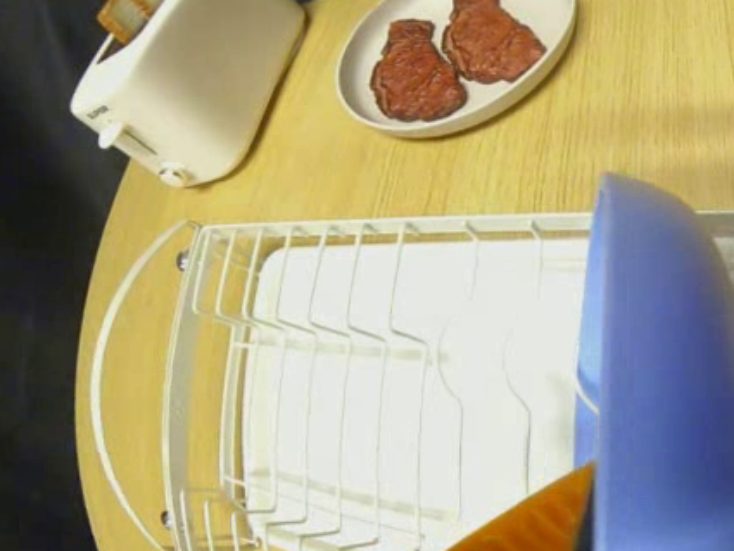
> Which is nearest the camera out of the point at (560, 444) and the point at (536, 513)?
the point at (536, 513)
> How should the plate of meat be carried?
Grip it by the rim and keep it level so the meat doesn't slide off.
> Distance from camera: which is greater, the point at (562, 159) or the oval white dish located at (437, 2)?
the oval white dish located at (437, 2)
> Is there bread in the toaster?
Yes, a piece of bread is sticking out of the toaster.
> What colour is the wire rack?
White
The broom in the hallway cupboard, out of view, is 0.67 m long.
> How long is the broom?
0.67 m
